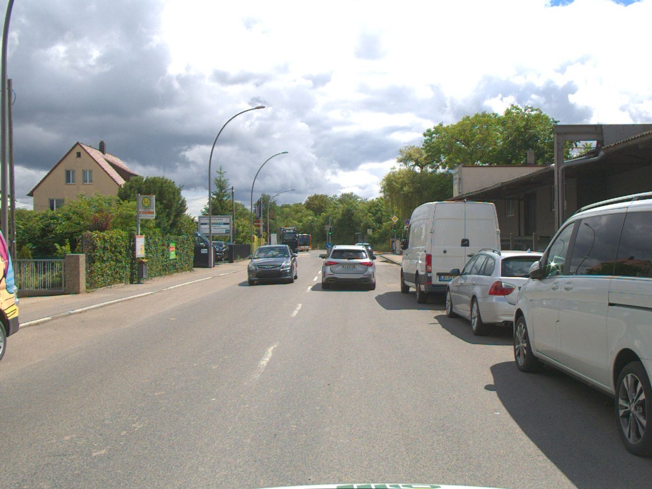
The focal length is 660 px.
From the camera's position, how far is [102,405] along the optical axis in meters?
6.35

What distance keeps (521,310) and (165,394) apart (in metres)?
4.50

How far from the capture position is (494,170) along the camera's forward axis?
6202 cm

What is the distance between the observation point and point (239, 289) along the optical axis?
22811mm

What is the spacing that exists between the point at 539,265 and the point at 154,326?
7.88m

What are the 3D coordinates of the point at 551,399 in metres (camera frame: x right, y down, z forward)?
(2.25, 1.47, 6.46)

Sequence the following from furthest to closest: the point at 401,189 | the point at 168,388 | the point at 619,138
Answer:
the point at 401,189, the point at 619,138, the point at 168,388

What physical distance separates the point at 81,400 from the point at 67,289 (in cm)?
1616

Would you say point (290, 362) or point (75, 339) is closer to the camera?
point (290, 362)

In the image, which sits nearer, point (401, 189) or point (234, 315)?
point (234, 315)

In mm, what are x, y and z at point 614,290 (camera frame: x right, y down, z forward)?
(2382, 361, 5343)

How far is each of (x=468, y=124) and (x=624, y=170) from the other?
139 ft

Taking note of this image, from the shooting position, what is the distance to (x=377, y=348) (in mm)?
9597

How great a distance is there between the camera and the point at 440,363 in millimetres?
8514

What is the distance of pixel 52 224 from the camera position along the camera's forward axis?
1124 inches

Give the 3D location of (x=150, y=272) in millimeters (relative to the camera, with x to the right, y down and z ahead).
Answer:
(-7665, 1170, 29200)

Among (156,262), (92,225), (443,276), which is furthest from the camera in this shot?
(156,262)

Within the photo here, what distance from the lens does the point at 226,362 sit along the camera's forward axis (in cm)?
836

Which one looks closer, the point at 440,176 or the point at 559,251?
the point at 559,251

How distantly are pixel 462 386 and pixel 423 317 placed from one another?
6496 mm

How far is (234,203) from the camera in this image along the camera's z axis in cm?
6393

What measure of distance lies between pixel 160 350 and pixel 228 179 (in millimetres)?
64139

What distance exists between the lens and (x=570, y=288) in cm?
633
